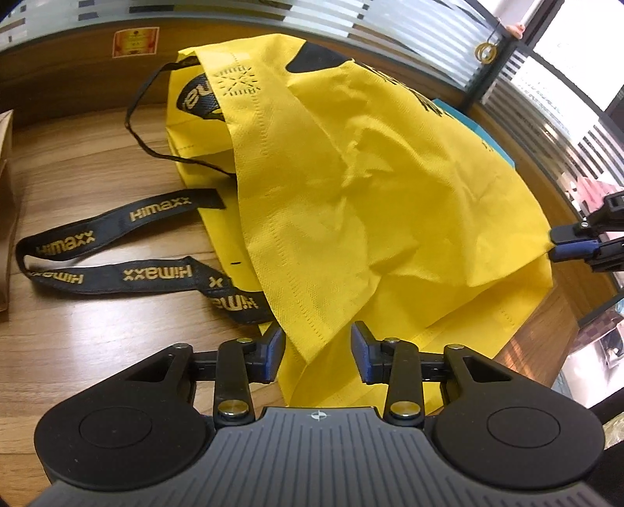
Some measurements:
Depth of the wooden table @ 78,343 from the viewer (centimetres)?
approximately 15.2 cm
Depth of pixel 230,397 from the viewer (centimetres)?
approximately 6.7 cm
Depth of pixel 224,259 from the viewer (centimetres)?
approximately 23.1 cm
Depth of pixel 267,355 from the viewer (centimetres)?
approximately 10.2 cm
